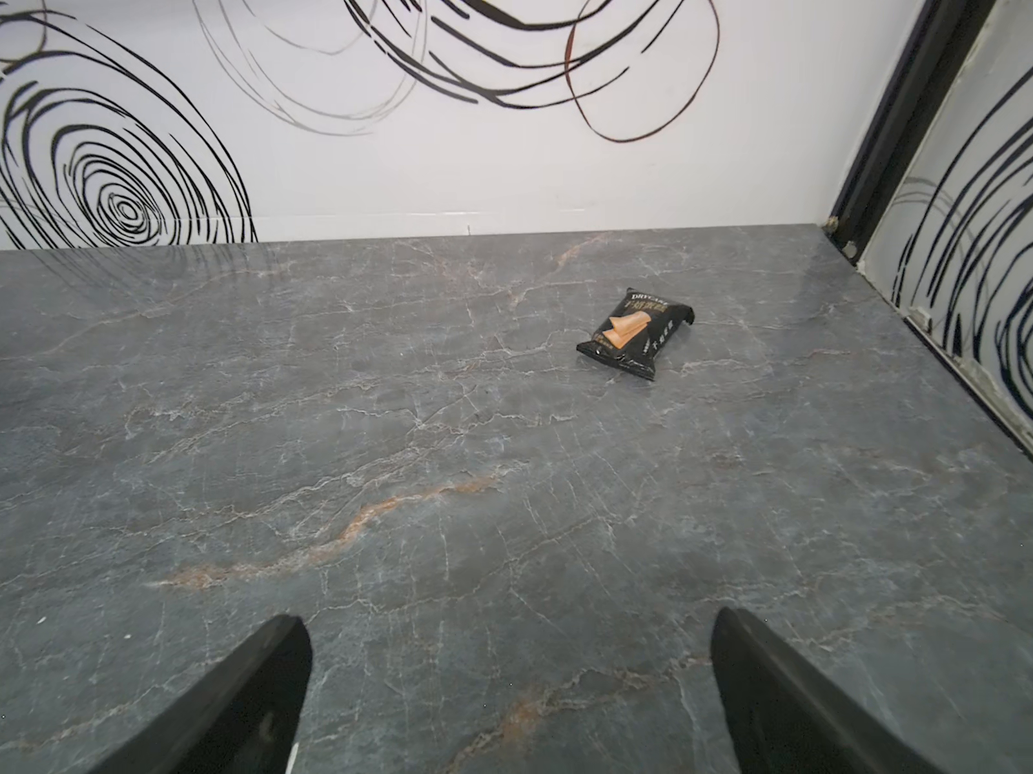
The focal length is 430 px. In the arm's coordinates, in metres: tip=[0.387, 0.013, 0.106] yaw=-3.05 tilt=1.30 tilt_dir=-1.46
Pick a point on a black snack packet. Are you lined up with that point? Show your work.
Black snack packet: pixel (634, 333)
Going straight down, the gripper lands at: (526, 738)
Gap right in the image ≈ 0.074 m
Gap up in the image ≈ 0.195 m
Image right, in the arm's axes = (cos(yaw), sin(yaw)) = (cos(-3.05), sin(-3.05)) = (-0.996, -0.091)
Image up, in the arm's axes = (-sin(yaw), cos(yaw)) = (0.091, -0.996)
Move = gap right × image right + gap up × image up = 0.074 × (-0.996, -0.091) + 0.195 × (0.091, -0.996) = (-0.056, -0.201) m
Target = tip + move = (0.387, 0.013) + (-0.056, -0.201) = (0.331, -0.188) m
Length of the move = √((-0.056)² + (-0.201)²) = 0.209 m
Lined up (within 0.02 m)? 0.209 ≥ 0.02, so no
